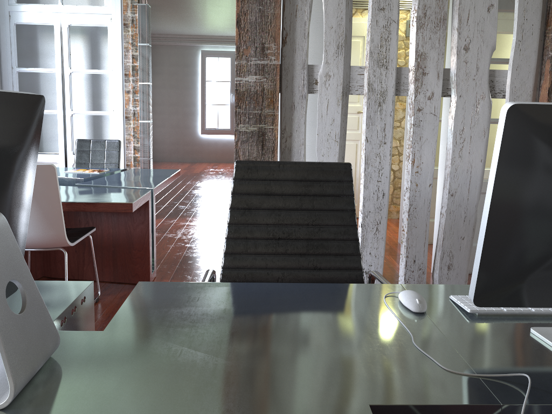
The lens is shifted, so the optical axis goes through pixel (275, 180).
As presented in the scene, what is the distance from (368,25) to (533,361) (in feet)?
4.72

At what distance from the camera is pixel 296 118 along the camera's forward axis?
198 cm

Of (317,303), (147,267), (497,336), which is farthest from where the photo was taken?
(147,267)

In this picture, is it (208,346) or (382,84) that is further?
(382,84)

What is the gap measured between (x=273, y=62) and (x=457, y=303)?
1167mm

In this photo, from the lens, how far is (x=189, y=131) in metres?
11.6

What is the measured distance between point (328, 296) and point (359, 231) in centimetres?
90

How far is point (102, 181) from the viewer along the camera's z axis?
3.61m

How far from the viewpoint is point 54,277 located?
11.1 feet

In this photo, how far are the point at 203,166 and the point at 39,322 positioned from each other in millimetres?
10004

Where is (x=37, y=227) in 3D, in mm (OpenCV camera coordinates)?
(-1240, 244, 2482)

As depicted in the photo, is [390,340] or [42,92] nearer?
[390,340]

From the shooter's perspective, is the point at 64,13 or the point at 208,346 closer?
the point at 208,346

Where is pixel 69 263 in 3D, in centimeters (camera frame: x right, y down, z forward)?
(-146, 59, 336)

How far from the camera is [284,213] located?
168cm

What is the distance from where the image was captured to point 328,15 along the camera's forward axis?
1934 millimetres

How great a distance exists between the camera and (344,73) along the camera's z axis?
1.97m

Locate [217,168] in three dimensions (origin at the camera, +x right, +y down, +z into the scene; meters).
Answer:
(-1.27, -0.25, 10.38)

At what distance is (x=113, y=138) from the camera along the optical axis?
16.8ft

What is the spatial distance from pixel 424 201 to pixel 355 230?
0.53 m

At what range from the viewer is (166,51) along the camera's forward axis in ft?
37.2

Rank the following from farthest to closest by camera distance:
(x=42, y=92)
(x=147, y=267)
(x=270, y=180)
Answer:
(x=42, y=92) > (x=147, y=267) > (x=270, y=180)

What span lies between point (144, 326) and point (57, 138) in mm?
5007
